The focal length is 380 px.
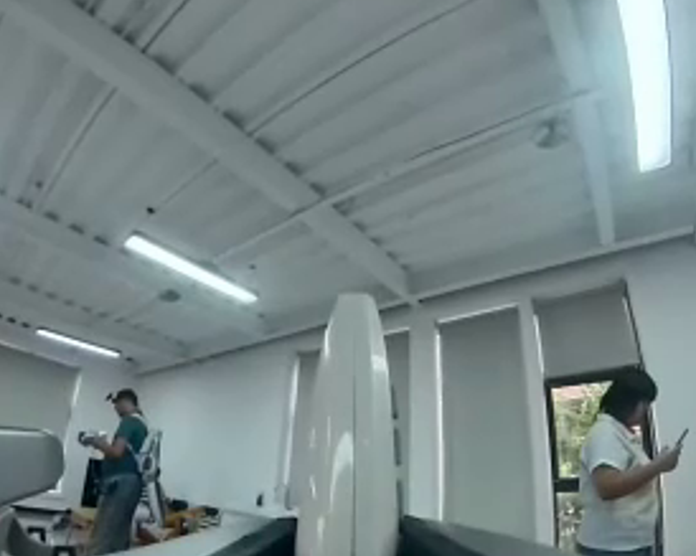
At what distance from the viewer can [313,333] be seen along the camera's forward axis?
4805 mm

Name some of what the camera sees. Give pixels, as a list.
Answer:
- remote [349, 437]

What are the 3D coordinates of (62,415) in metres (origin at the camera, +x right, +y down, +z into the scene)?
(-4.678, 2.102, 5.156)

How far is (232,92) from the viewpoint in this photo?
2.114 metres

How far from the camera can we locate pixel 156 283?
383.5 centimetres

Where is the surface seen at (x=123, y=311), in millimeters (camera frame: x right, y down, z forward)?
(-3109, 394, 4882)

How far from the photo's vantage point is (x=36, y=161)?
2.465 metres

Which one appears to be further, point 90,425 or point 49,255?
point 90,425

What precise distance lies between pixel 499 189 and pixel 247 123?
1763mm

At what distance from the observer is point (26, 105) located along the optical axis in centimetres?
203.5

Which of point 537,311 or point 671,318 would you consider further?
point 537,311

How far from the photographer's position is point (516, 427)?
9.662 ft

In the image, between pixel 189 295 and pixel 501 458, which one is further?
pixel 189 295

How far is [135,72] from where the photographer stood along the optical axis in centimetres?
180.2

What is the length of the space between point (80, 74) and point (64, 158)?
0.812 meters

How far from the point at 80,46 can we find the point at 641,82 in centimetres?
263.1

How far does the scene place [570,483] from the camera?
8.362 feet

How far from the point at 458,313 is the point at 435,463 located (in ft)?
4.740
